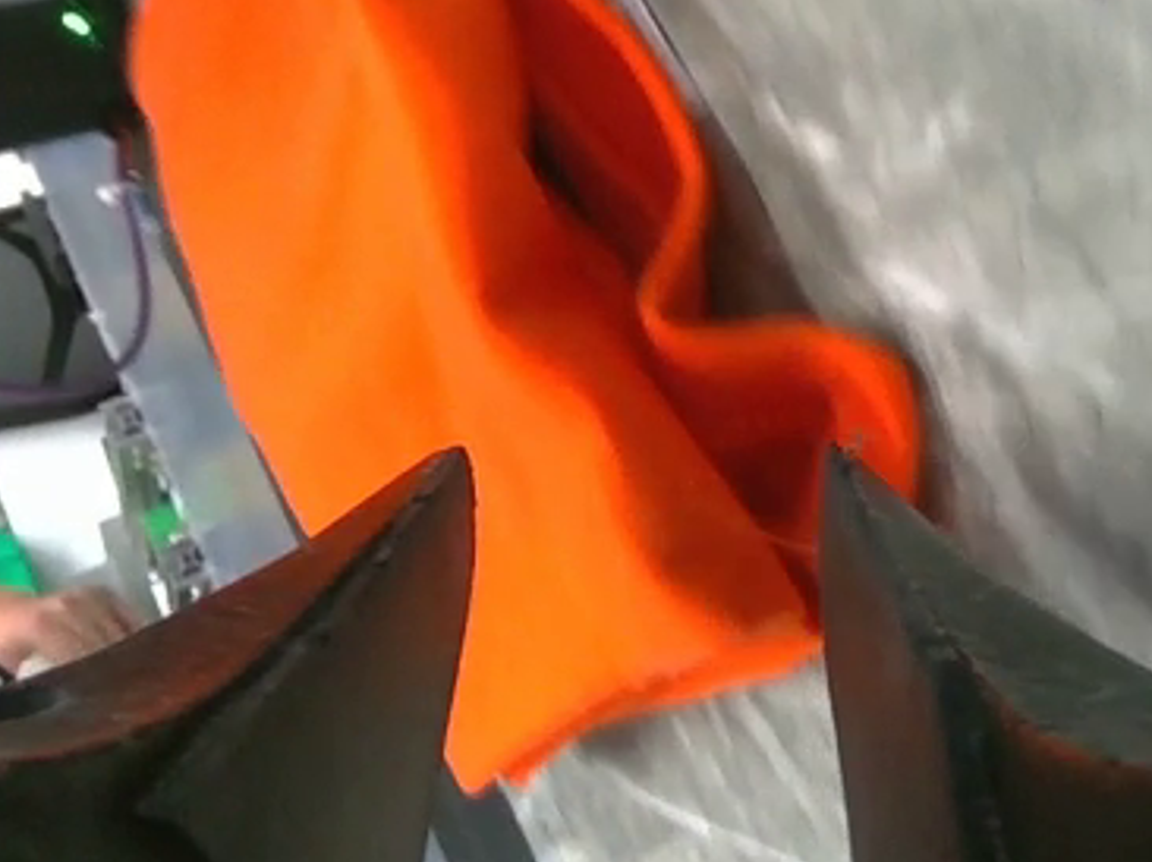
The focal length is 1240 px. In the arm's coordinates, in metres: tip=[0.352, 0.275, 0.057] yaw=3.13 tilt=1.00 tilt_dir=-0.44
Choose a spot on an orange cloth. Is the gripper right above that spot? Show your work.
Orange cloth: at (432, 174)
Where the gripper would land: (846, 394)
Gap right in the picture ~ -0.051 m
Gap up in the picture ~ 0.022 m
Picture right, in the arm's axes = (cos(yaw), sin(yaw)) = (cos(3.13), sin(3.13)) = (-1.000, 0.012)
Picture up, in the arm's axes = (-sin(yaw), cos(yaw)) = (-0.012, -1.000)
Move = gap right * picture right + gap up * picture up = -0.051 * (-1.000, 0.012) + 0.022 * (-0.012, -1.000) = (0.051, -0.023) m
New position = tip + move = (0.352, 0.275) + (0.051, -0.023) = (0.403, 0.252) m
Distance to move = sqrt(0.051**2 + (-0.023)**2) = 0.056 m
Lined up (within 0.02 m)? 0.056 >= 0.02, so no
